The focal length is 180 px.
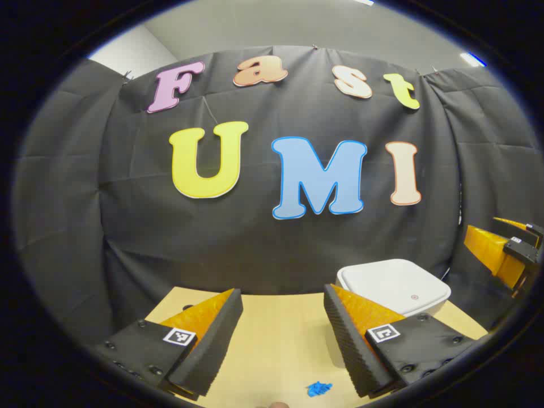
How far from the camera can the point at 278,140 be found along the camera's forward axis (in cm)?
62.4

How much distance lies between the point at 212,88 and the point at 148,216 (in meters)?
0.688

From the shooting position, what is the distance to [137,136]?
0.615 meters

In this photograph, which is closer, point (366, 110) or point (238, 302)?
point (238, 302)

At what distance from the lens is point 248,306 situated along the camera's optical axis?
1.956 feet

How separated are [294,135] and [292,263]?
544mm

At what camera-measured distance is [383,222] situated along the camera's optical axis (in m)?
0.630

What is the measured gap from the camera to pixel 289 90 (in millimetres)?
626

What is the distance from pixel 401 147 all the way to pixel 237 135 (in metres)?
0.696

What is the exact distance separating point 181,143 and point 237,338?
2.680 feet

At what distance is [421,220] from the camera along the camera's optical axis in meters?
0.626

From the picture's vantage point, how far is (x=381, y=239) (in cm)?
63.3

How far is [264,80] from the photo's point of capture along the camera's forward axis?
24.75 inches

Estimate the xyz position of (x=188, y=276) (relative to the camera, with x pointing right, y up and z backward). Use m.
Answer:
(-0.369, -0.354, -0.675)

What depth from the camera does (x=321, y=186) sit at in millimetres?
622

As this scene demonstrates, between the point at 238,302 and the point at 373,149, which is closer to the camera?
the point at 238,302

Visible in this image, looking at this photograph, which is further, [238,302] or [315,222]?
[315,222]

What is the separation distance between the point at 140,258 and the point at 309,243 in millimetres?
773

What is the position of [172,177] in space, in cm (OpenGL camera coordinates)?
(-38.8, 12.1, -62.6)

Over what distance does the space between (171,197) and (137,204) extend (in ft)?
0.611

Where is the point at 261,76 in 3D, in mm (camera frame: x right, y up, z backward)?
(-55, 660, -631)
